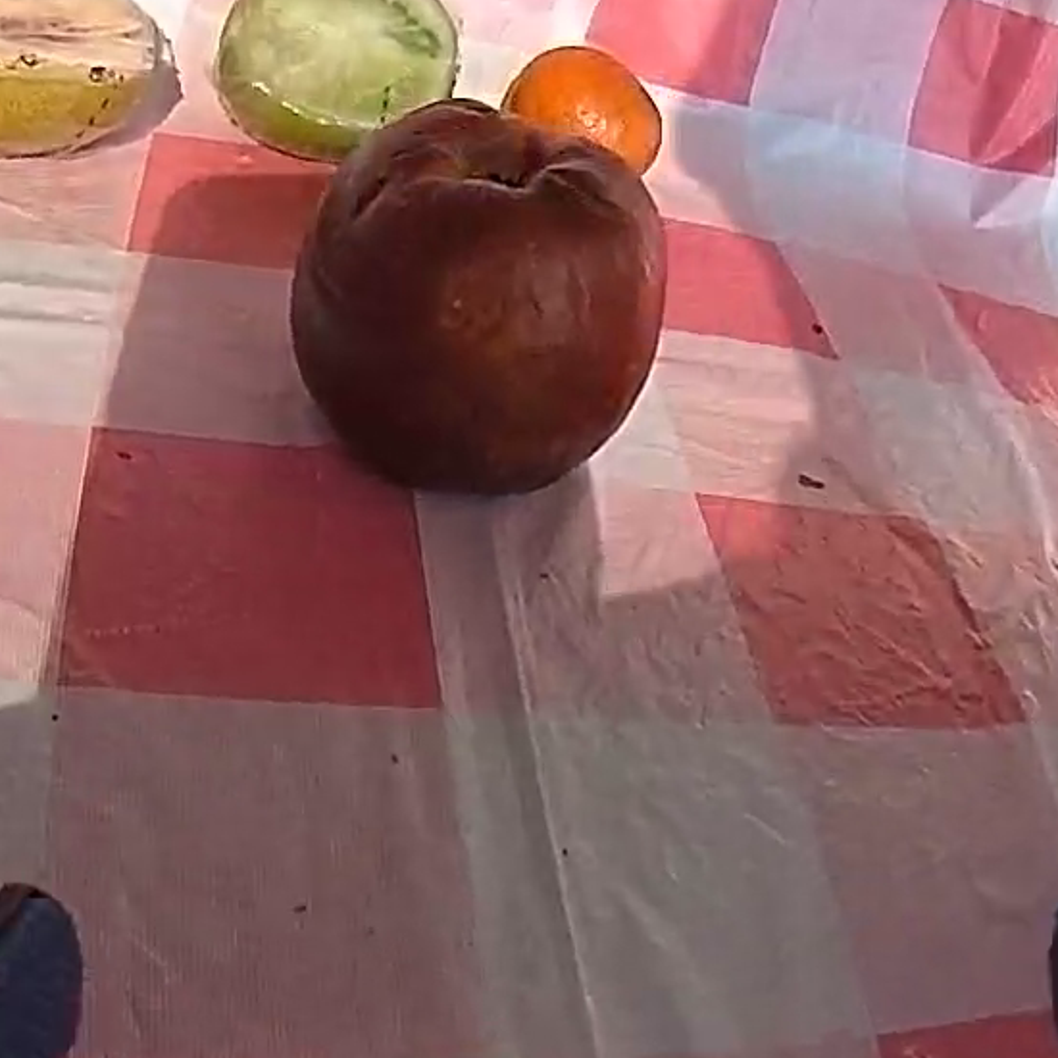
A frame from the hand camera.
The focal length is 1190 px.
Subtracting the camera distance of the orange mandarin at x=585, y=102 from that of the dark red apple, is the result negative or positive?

negative

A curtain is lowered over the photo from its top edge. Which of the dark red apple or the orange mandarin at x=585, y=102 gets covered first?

the orange mandarin

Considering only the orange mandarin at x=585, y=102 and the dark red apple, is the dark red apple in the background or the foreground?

the foreground

